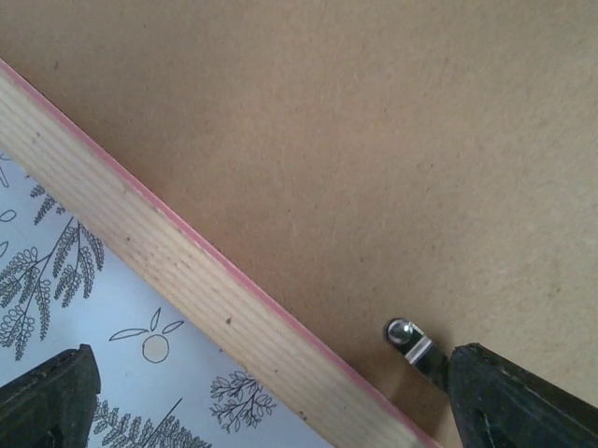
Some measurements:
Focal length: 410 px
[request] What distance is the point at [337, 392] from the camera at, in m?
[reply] 0.099 metres
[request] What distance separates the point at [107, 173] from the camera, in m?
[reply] 0.093 metres
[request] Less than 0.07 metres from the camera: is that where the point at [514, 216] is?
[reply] no
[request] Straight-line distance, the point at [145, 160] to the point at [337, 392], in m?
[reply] 0.077 metres
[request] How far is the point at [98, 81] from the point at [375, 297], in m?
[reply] 0.094 metres
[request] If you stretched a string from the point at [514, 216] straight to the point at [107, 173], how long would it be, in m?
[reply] 0.105 metres
